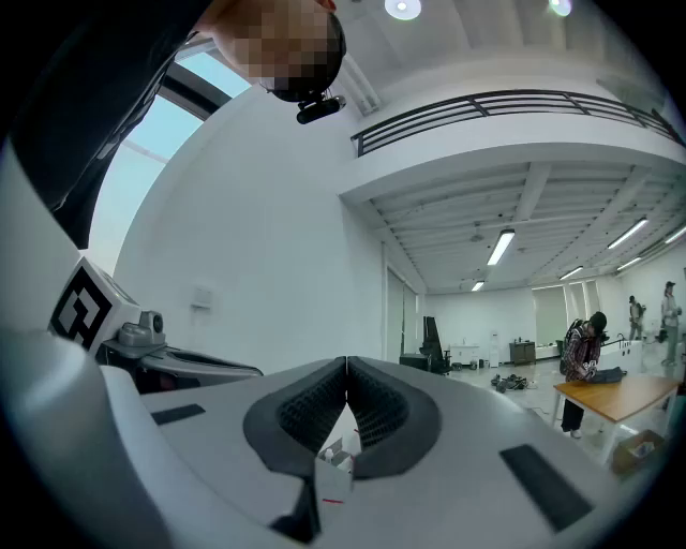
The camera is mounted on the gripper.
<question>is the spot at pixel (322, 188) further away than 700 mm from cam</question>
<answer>Yep</answer>
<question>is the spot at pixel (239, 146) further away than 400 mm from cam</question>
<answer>Yep</answer>
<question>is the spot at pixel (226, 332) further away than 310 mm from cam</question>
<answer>Yep</answer>
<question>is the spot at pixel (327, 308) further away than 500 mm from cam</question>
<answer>Yep</answer>
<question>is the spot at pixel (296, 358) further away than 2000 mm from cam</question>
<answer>Nope</answer>
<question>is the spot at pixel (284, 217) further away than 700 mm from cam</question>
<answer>Yep</answer>
